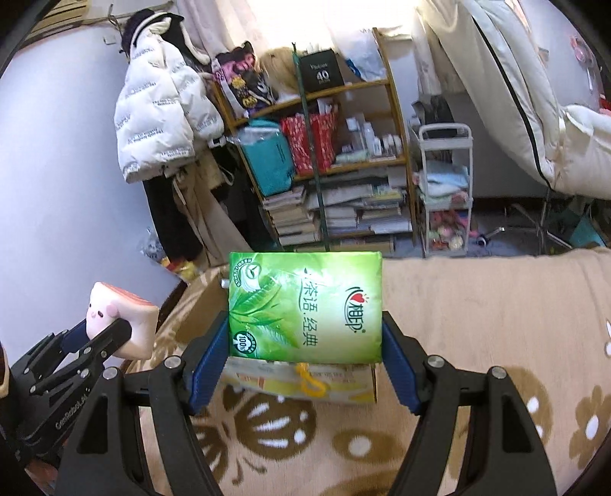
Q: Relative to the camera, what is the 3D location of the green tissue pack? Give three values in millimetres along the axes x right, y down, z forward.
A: (-4, 23, 100)
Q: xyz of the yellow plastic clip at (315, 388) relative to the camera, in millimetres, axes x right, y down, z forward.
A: (11, 138, 213)
